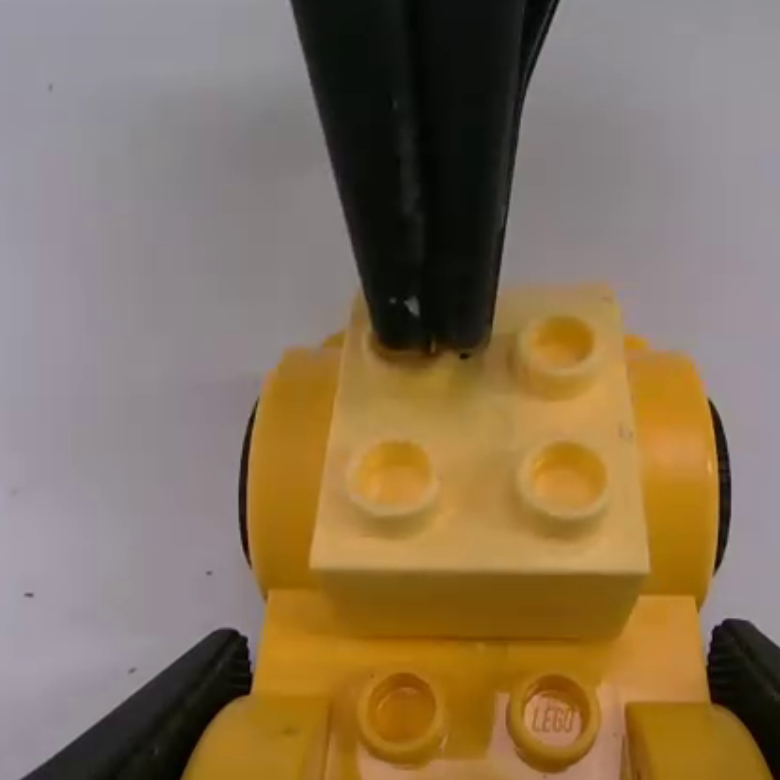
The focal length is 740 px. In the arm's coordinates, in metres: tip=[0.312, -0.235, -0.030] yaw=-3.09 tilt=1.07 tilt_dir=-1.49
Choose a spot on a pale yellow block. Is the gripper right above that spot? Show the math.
Pale yellow block: at (478, 549)
Spot straight below the gripper: (478, 668)
Gap right in the picture: about 0.002 m
Gap up in the picture: about 0.000 m
Picture right, in the arm's axes = (cos(yaw), sin(yaw)) = (cos(-3.09), sin(-3.09)) = (-0.999, -0.052)
Picture up, in the arm's axes = (-sin(yaw), cos(yaw)) = (0.052, -0.999)
Move = gap right * picture right + gap up * picture up = 0.002 * (-0.999, -0.052) + 0.000 * (0.052, -0.999) = (-0.002, 0.000) m
Goal = tip + move = (0.312, -0.235) + (-0.002, 0.000) = (0.310, -0.235) m
Distance to move = sqrt((-0.002)^2 + 0.000^2) = 0.002 m
Lined up (within 0.02 m)? 0.002 < 0.02, so yes
